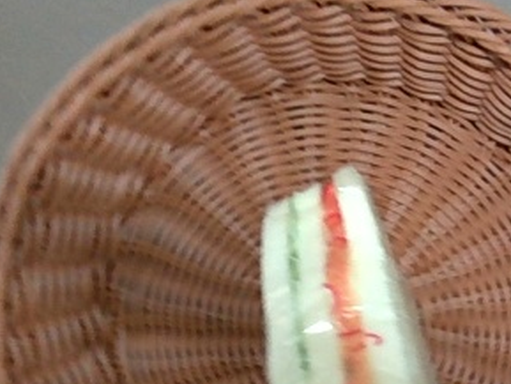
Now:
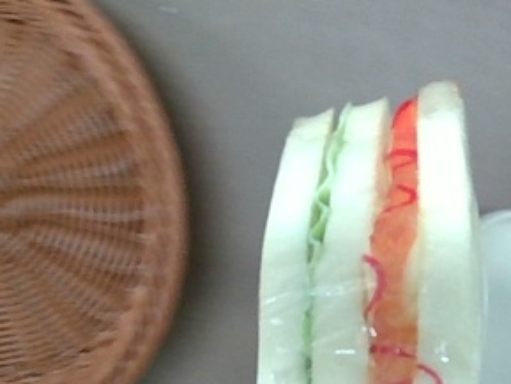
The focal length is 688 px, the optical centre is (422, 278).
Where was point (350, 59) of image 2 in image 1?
out of view
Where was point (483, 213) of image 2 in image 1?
out of view
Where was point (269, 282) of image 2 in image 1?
moved
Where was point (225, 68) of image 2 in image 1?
out of view
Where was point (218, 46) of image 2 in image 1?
out of view
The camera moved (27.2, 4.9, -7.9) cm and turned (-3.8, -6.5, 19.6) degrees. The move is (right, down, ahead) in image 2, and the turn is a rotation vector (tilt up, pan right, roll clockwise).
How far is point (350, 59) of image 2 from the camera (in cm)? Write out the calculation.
Same point in image 1: out of view, so can't triangulate
Depth ≈ 39.1 cm
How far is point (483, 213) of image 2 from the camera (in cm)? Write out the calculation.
Same point in image 1: out of view, so can't triangulate
Depth ≈ 40.4 cm
